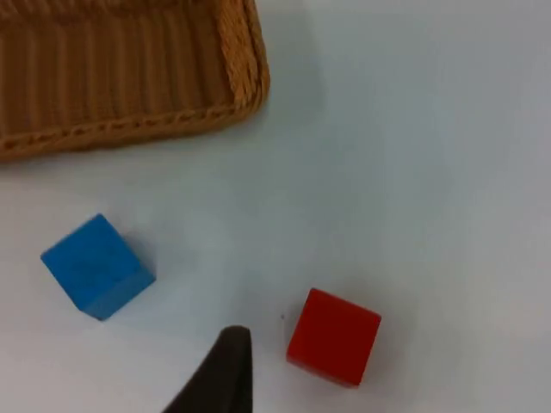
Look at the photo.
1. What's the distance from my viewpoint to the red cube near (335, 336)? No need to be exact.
About 32 centimeters.
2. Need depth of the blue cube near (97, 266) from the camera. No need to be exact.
About 35 centimeters.
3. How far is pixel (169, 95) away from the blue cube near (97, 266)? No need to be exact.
About 17 centimeters.
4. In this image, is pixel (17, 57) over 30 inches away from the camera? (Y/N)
N.
